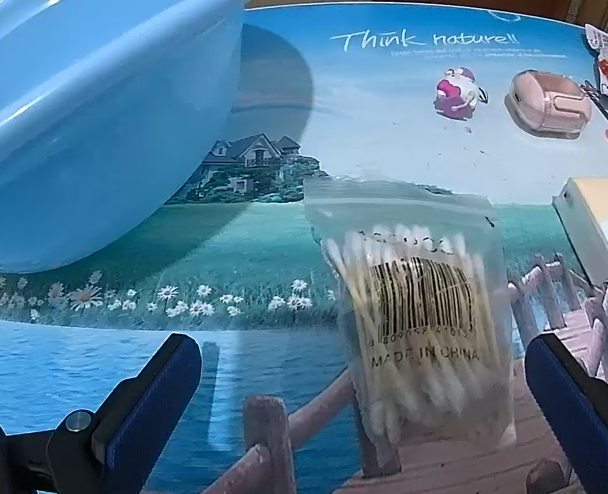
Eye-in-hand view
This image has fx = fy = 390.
Guess how far the spot at (x=127, y=361) is from the lens. 13.2 centimetres
How far does the camera sit from the spot at (x=349, y=82)? 21.3 centimetres
What's the camera depth reading for the spot at (x=364, y=56)? 23.0 centimetres
Find the depth of the spot at (x=482, y=144). 17.8 centimetres
Verify: the spot at (x=119, y=93) has smaller depth from the camera than the spot at (x=521, y=82). (yes/no) yes
How far does the spot at (x=76, y=2) lie from the point of view of this shot? 19.8 centimetres
